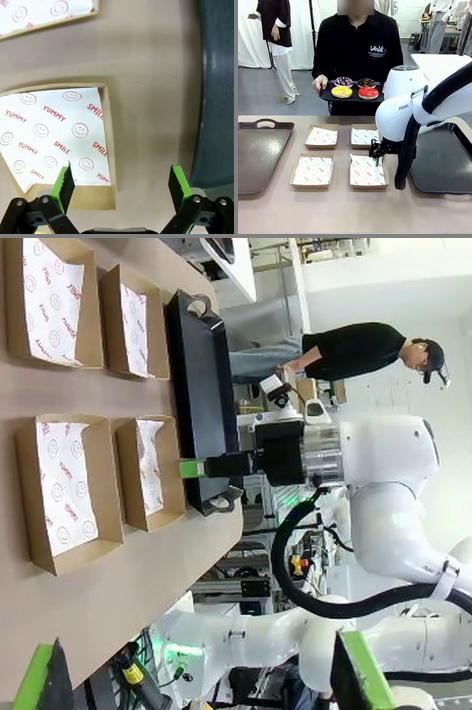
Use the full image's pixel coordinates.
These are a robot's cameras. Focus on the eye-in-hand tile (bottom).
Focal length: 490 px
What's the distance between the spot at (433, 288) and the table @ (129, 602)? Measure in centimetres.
432.1
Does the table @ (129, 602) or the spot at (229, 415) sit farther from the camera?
spot at (229, 415)
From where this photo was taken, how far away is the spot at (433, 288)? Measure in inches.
157.4
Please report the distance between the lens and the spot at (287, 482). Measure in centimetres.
64.6
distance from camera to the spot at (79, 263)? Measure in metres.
0.504
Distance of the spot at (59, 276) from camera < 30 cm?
No
